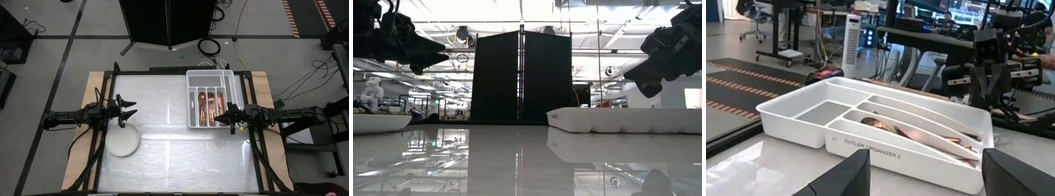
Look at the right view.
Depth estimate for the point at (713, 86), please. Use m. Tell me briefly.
The camera is 3.12m from the point at (713, 86).
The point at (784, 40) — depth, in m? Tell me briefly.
Depth: 4.62m.
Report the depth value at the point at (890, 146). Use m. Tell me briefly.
Depth: 0.42m.
